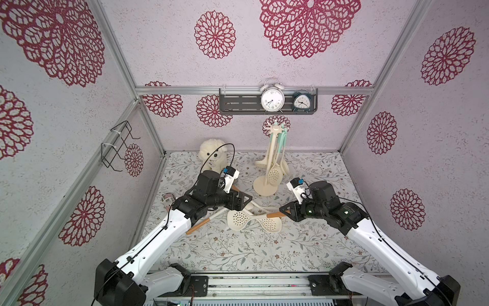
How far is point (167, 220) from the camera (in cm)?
49.6
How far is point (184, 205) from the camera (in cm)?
53.9
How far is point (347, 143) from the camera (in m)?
1.209
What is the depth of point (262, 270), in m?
0.798
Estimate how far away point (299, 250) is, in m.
0.851
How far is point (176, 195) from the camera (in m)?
1.033
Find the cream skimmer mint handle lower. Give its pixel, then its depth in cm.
(285, 167), 101.5 cm
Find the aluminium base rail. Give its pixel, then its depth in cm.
(290, 287), 77.0 cm
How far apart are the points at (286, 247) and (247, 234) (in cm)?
18.8
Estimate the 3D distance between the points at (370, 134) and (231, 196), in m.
0.859
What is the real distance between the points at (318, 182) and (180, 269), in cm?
55.9
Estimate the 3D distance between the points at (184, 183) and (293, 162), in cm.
67.2
